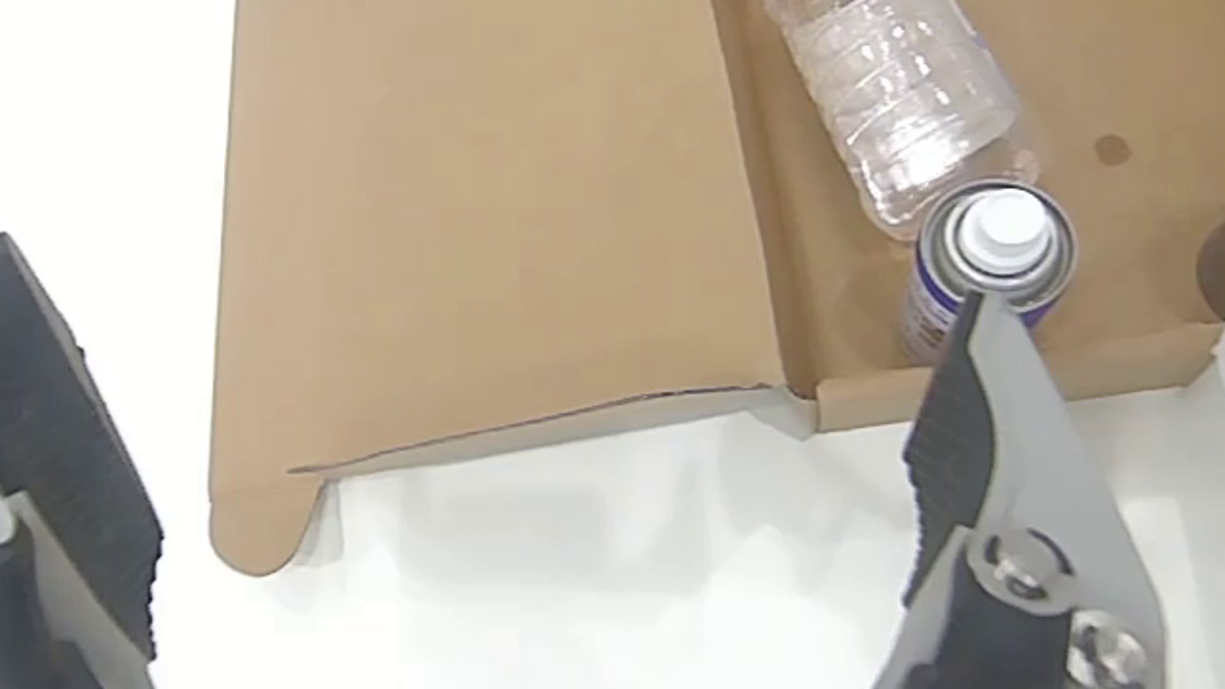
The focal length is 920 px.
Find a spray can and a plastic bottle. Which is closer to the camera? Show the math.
Spray can: pixel (1003, 238), depth ≈ 25.9 cm
Plastic bottle: pixel (910, 92), depth ≈ 33.7 cm
Comparison: 25.9 < 33.7
Answer: spray can
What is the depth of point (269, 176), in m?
0.472
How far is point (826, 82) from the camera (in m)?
0.359
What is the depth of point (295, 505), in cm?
38.5
